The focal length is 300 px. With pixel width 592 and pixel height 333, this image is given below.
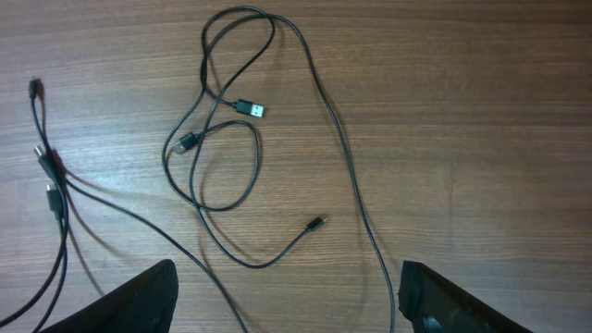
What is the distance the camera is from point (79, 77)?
35.9 centimetres

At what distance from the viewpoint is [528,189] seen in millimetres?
317

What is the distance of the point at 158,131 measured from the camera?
0.34 metres

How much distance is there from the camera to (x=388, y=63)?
0.34 m

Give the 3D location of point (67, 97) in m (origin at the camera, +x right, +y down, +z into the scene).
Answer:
(-0.270, -0.082, 0.356)

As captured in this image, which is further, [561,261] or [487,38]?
[487,38]

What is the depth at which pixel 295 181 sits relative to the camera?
12.96 inches

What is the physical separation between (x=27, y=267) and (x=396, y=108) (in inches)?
17.66

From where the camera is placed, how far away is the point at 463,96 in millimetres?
333

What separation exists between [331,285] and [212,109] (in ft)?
0.77

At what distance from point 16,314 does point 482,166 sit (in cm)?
53.1

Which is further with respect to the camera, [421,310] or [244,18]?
[244,18]

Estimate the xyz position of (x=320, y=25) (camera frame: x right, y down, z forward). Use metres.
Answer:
(0.033, -0.166, 0.353)

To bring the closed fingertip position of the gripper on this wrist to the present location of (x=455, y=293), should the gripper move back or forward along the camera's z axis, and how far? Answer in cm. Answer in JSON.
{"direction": "back", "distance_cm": 2.4}

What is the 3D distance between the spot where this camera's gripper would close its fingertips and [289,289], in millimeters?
240

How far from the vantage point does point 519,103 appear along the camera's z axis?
0.33 meters

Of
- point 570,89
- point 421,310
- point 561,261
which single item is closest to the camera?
point 421,310

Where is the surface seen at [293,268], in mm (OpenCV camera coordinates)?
(1, 109, 317)

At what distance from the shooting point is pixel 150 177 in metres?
0.34

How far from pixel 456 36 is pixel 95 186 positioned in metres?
0.45

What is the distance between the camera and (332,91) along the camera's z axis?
0.34 meters

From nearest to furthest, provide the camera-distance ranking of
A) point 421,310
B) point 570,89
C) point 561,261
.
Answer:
point 421,310, point 561,261, point 570,89

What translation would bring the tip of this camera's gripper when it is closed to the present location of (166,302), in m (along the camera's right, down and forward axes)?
(-0.036, 0.005, -0.008)

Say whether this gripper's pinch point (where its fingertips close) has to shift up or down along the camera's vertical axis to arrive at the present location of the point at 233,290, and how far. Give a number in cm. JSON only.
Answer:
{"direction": "down", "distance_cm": 9.8}

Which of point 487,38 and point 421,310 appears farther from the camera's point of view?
point 487,38

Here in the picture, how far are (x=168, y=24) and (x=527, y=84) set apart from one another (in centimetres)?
42.2

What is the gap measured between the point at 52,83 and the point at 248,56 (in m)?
0.24
